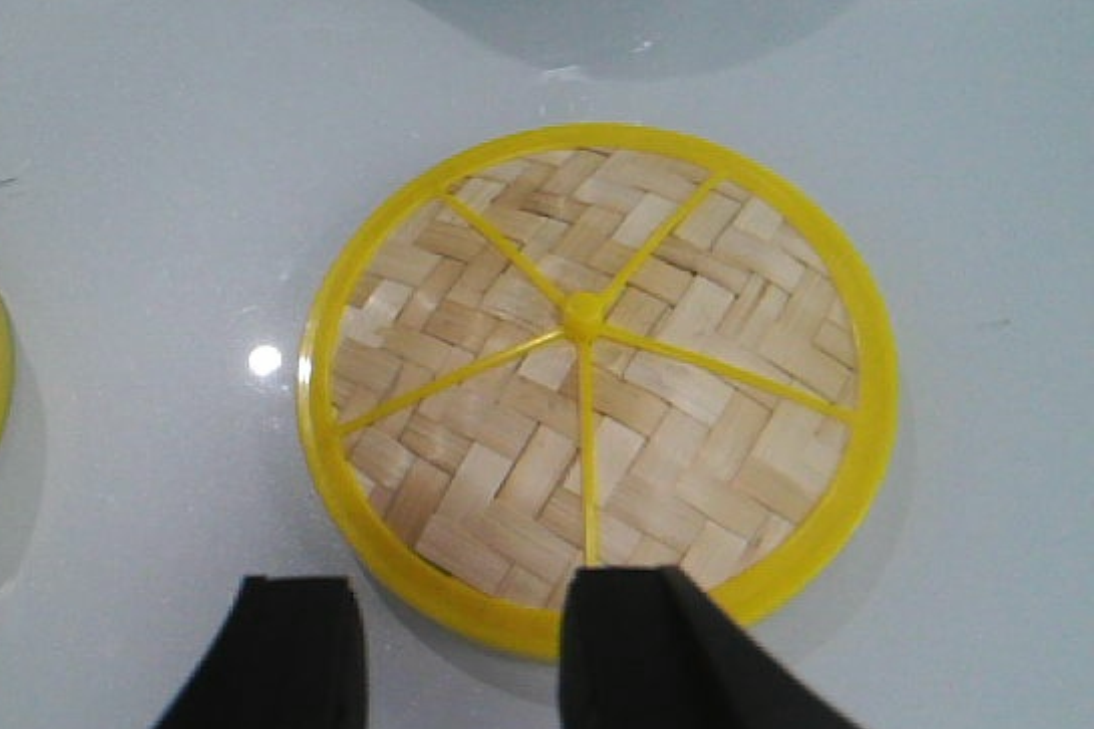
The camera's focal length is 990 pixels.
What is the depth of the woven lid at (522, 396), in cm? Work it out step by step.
Physical size ≈ 21.6 cm
Opposite edges: (303, 436), (887, 331)
Apparent size = √((887 - 303)² + (436 - 331)²) = 593 px
Distance from the camera = focal length · physical size / apparent size = 990 · 21.6 / 593 = 36.1 cm
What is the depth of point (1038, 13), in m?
0.442
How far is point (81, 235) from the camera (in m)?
0.444
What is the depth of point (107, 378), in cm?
40.8
